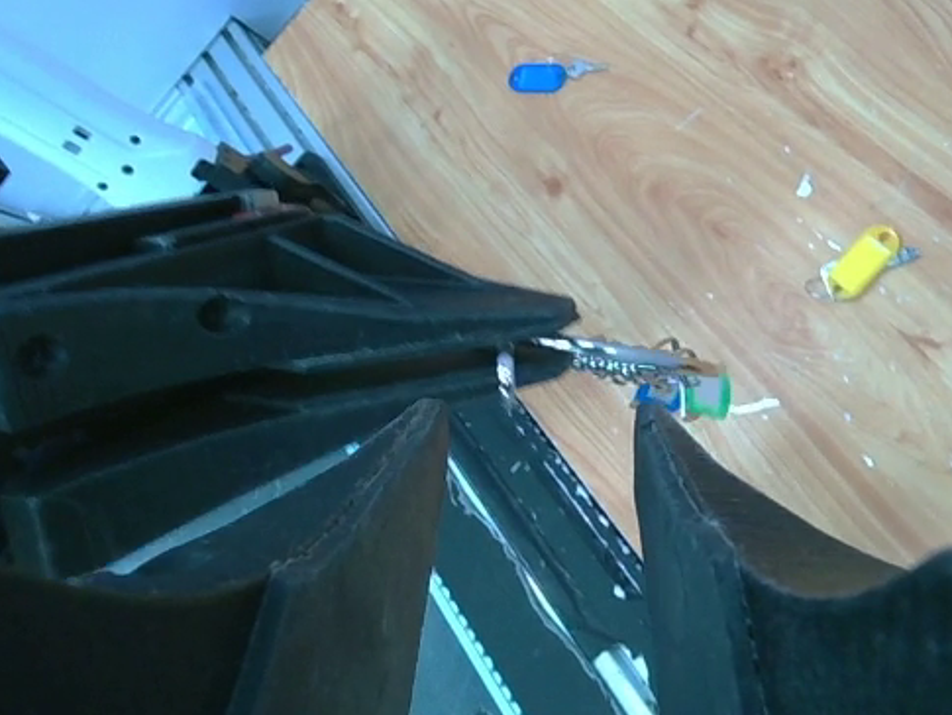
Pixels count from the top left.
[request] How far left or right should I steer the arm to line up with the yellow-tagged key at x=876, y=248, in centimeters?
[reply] right by 18.1 cm
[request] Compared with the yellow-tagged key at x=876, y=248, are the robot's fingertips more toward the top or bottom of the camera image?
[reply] bottom
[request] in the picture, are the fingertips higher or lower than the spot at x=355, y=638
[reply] higher
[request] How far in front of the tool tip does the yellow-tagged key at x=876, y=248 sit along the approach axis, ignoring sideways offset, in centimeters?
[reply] 23.2 cm
